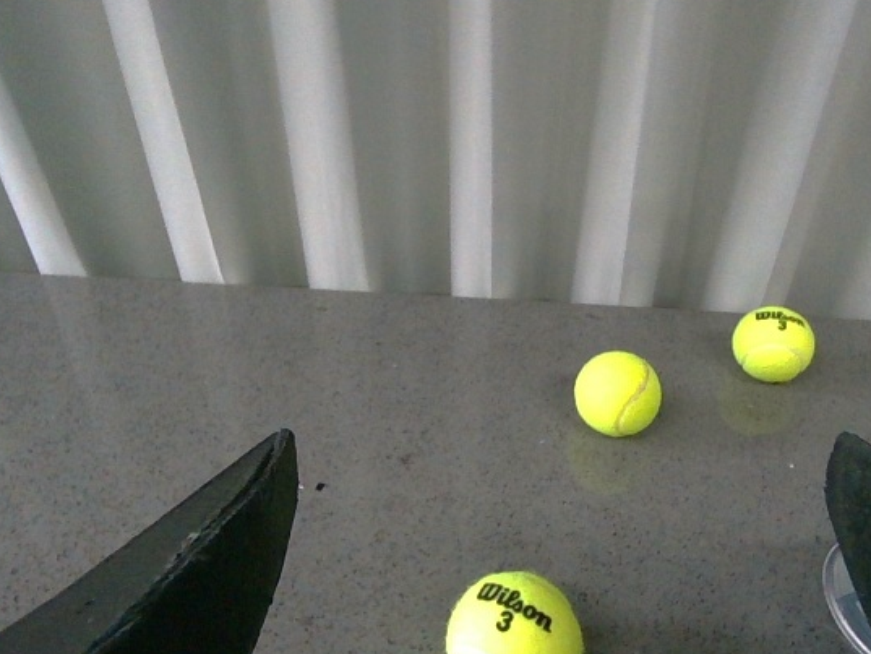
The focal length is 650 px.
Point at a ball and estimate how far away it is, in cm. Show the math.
Location: (514, 630)
Endpoints: (446, 636), (581, 636)
Size in the image = 581 - 446 = 135 px
True size ≈ 6.6 cm
Distance from the camera = focal length · true size / size in the image = 650 · 6.6 / 135 = 31.8 cm
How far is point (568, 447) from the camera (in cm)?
49.7
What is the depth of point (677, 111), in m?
0.580
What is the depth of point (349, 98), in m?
0.592
